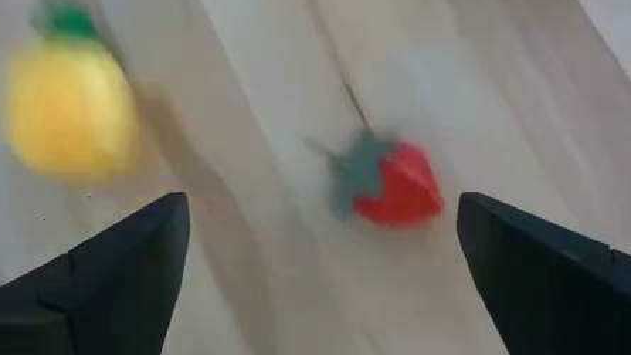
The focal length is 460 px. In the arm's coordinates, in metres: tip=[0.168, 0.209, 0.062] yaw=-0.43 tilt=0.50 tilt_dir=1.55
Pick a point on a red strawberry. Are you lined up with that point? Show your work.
Red strawberry: at (401, 183)
Where the gripper would land: (355, 201)
Offset right in the image ≈ 0.015 m
Offset up in the image ≈ 0.006 m
Image right, in the arm's axes = (cos(yaw), sin(yaw)) = (cos(-0.43), sin(-0.43)) = (0.909, -0.417)
Image up, in the arm's axes = (-sin(yaw), cos(yaw)) = (0.417, 0.909)
Move = offset right × image right + offset up × image up = 0.015 × (0.909, -0.417) + 0.006 × (0.417, 0.909) = (0.016, -0.001) m
New position = tip + move = (0.168, 0.209) + (0.016, -0.001) = (0.184, 0.208) m
Length of the move = √(0.016² + (-0.001)²) = 0.016 m
Lined up (within 0.02 m)? 0.016 < 0.02, so yes
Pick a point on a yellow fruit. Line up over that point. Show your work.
Yellow fruit: at (70, 108)
Where the gripper would land: (355, 201)
Offset right in the image ≈ -0.102 m
Offset up in the image ≈ 0.033 m
Image right, in the arm's axes = (cos(yaw), sin(yaw)) = (cos(-0.43), sin(-0.43)) = (0.909, -0.417)
Image up, in the arm's axes = (-sin(yaw), cos(yaw)) = (0.417, 0.909)
Move = offset right × image right + offset up × image up = -0.102 × (0.909, -0.417) + 0.033 × (0.417, 0.909) = (-0.079, 0.073) m
New position = tip + move = (0.168, 0.209) + (-0.079, 0.073) = (0.089, 0.282) m
Length of the move = √((-0.079)² + 0.073²) = 0.108 m
Lined up before the move (within 0.02 m)? 0.108 ≥ 0.02, so no
